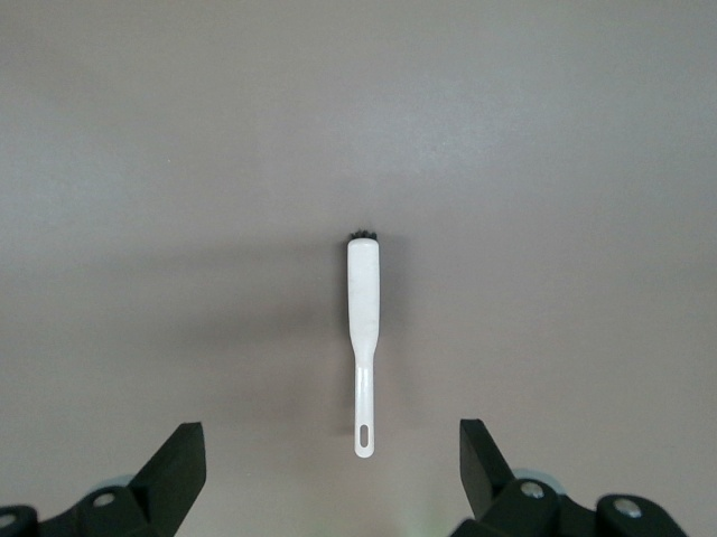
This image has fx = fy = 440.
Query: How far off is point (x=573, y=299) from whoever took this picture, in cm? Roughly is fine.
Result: Looks like 59 centimetres.
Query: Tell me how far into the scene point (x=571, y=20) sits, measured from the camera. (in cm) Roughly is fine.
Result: Around 52 centimetres.
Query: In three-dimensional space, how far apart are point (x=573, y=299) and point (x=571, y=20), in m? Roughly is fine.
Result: 0.35 metres or so.
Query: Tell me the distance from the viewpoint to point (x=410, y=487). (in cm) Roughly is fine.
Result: That's 65 centimetres.
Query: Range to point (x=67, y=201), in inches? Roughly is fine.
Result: Somewhere near 22 inches.
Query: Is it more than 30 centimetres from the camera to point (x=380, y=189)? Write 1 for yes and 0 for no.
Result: 1
